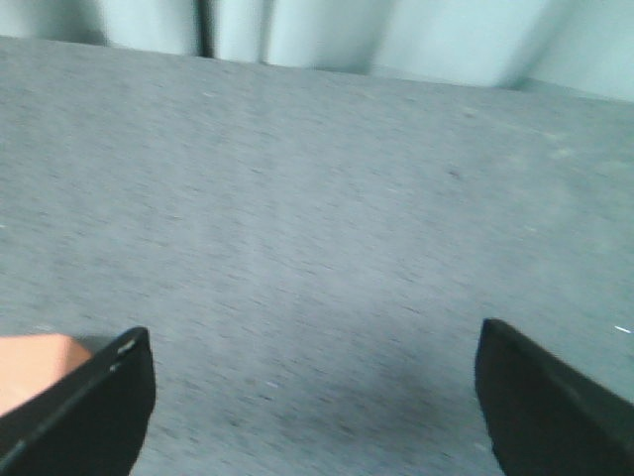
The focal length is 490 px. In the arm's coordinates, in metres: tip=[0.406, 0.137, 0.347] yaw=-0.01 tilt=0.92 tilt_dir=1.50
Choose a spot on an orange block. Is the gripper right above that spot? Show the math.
Orange block: pixel (34, 361)
Spot straight below the gripper: (297, 469)
Error right in the image ≈ -0.143 m
Error up in the image ≈ 0.045 m
Image right, in the arm's axes = (cos(yaw), sin(yaw)) = (cos(-0.01), sin(-0.01)) = (1.000, -0.010)
Image up, in the arm's axes = (-sin(yaw), cos(yaw)) = (0.010, 1.000)
Move = error right × image right + error up × image up = -0.143 × (1.000, -0.010) + 0.045 × (0.010, 1.000) = (-0.143, 0.046) m
New position = tip + move = (0.406, 0.137) + (-0.143, 0.046) = (0.263, 0.183) m
Distance to move = √((-0.143)² + 0.046²) = 0.150 m
Lined up (within 0.02 m)? 0.150 ≥ 0.02, so no
